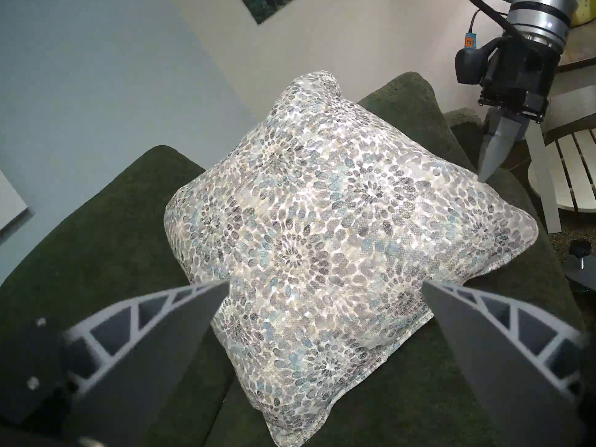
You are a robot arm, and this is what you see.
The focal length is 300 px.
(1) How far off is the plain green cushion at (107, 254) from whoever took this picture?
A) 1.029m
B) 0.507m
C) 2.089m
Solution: B
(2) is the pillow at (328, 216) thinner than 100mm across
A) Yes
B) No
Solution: B
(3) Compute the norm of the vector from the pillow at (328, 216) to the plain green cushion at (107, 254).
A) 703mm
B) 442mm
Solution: B
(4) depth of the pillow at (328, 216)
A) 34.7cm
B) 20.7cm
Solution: A
